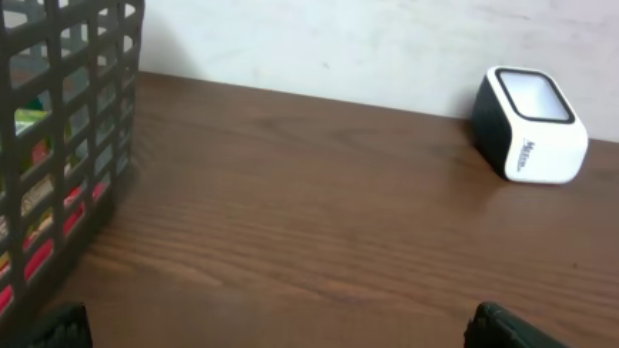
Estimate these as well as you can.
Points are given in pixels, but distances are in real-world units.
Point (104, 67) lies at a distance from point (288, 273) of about 18.6 centimeters.
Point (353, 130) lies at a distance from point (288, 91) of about 11.8 centimeters.
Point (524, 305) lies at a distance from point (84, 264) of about 31.5 centimeters.
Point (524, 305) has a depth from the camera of 35.1 centimeters.
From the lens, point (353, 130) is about 54.7 centimeters away.
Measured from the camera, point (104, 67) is 26.5 centimeters away.
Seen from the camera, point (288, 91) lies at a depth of 61.3 centimeters.
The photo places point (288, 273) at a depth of 33.7 centimeters.
